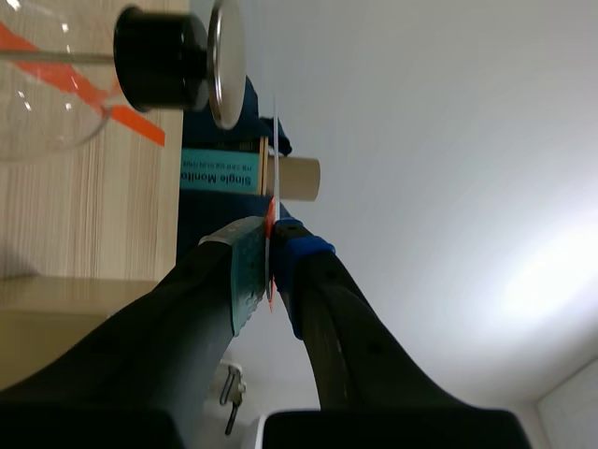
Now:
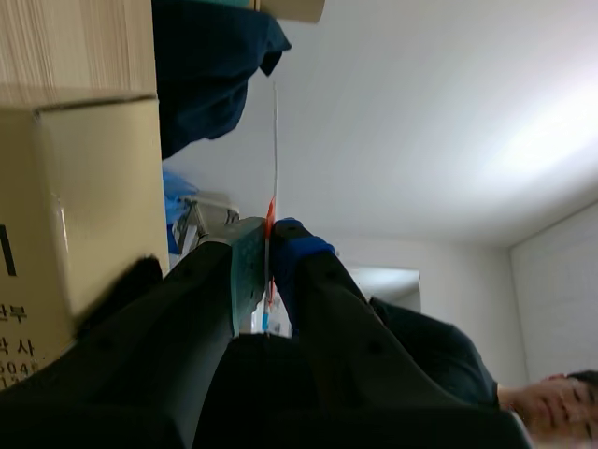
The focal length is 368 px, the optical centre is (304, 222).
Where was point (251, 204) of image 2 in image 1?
[255, 361]
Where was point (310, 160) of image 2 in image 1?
hidden
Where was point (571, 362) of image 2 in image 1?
out of view
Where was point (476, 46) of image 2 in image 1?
[455, 207]
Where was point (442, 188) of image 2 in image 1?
[449, 337]
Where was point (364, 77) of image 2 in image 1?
[359, 236]
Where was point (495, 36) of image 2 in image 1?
[469, 199]
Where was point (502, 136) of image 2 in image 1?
[496, 283]
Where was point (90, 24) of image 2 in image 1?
[132, 222]
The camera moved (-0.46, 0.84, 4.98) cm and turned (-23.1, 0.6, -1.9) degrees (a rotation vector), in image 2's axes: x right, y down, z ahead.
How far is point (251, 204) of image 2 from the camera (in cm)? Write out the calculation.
Match in image 1: (255, 361)
Lens distortion: small
Corrected for the turn = (255, 361) rotated by (23.1, -0.6, 1.9) degrees = (252, 205)
Shift in x = 252 - 251 = 1 px, too small to triangulate
Estimated depth ~ 214.5 cm
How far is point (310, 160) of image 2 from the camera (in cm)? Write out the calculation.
Match in image 1: hidden, so can't triangulate
Estimated depth ~ 169.4 cm
